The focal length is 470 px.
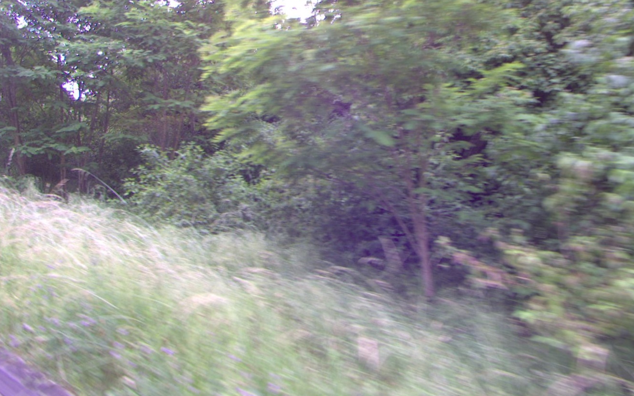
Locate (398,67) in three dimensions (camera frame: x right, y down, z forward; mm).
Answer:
(624, -962, 3570)

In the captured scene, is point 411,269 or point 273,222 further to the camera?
point 273,222

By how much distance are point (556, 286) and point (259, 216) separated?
5257 millimetres

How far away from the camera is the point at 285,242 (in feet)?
22.7

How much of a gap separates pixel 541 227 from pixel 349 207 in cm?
294

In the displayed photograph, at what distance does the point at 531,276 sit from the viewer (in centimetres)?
294

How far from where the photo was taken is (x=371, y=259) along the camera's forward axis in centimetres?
641

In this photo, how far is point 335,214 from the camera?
644 cm

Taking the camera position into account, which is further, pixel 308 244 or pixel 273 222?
pixel 273 222

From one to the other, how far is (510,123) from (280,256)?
10.6 ft

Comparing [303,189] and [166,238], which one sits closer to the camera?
[166,238]

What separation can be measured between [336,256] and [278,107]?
2865 millimetres

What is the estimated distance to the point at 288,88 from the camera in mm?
4361

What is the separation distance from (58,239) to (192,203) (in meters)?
1.92

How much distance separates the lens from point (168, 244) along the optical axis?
549 cm

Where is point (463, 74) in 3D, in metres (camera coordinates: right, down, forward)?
(1.07, -0.87, 3.38)

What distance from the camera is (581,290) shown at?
296 centimetres

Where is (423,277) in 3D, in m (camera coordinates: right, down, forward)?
(1.36, 0.98, 6.02)

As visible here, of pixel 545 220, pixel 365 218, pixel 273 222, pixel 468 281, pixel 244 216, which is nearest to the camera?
pixel 545 220

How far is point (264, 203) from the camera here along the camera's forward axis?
331 inches

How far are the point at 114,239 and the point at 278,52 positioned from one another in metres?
3.32

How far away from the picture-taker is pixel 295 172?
4159 mm

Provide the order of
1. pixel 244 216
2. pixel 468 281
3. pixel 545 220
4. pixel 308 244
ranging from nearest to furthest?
pixel 545 220, pixel 468 281, pixel 308 244, pixel 244 216
